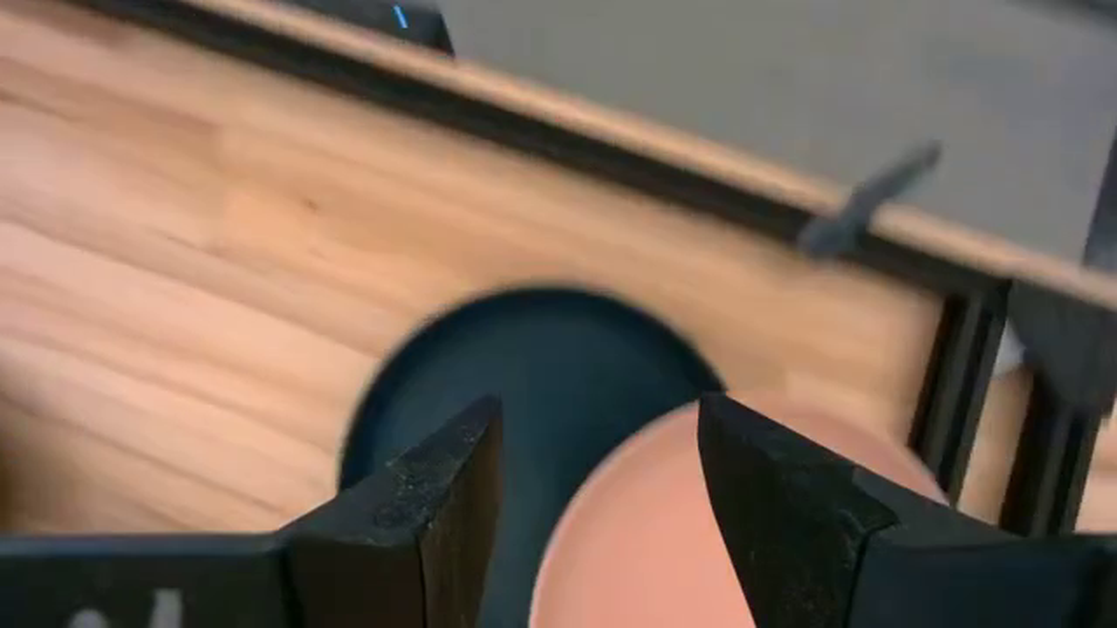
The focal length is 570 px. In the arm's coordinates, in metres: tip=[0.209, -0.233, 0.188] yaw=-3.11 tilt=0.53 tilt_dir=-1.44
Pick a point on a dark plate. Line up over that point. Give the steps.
Dark plate: pixel (587, 367)
Going straight down, the gripper lands at: (597, 413)
Offset right in the image: about -0.005 m
Offset up in the image: about 0.024 m
Image right, in the arm's axes = (cos(yaw), sin(yaw)) = (cos(-3.11), sin(-3.11)) = (-1.000, -0.032)
Image up, in the arm's axes = (-sin(yaw), cos(yaw)) = (0.032, -1.000)
Move = offset right * image right + offset up * image up = -0.005 * (-1.000, -0.032) + 0.024 * (0.032, -1.000) = (0.006, -0.024) m
Goal = tip + move = (0.209, -0.233) + (0.006, -0.024) = (0.215, -0.257) m
Distance to move = sqrt(0.006^2 + (-0.024)^2) = 0.025 m
Lined up before moving (within 0.02 m)? 0.025 >= 0.02, so no
